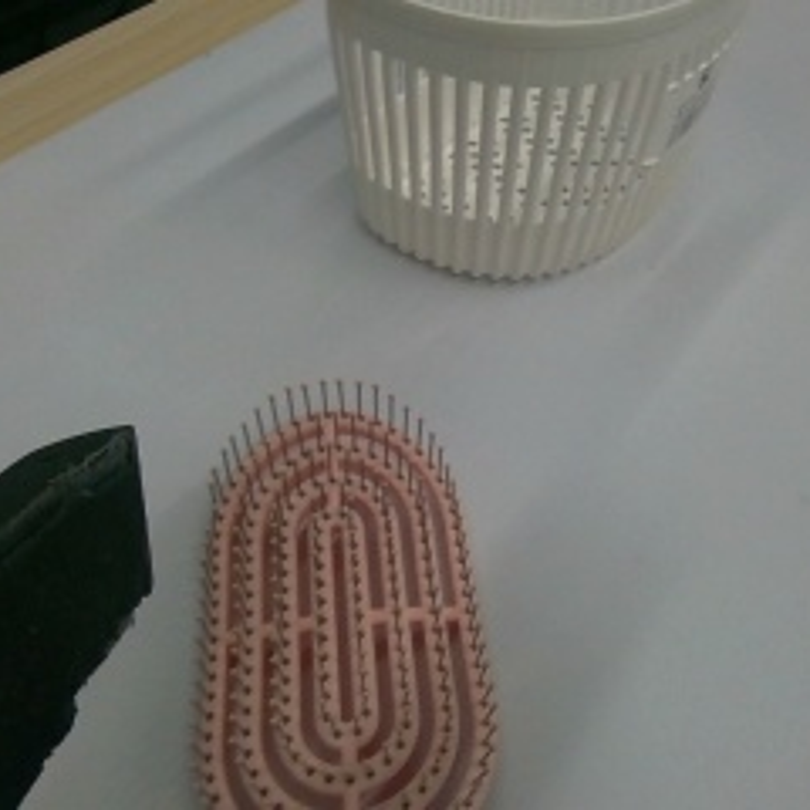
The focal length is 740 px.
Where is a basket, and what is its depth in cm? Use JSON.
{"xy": [531, 140], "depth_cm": 22.4}
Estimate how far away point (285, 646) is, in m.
0.186
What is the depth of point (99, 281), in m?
0.274
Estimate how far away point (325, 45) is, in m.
0.373
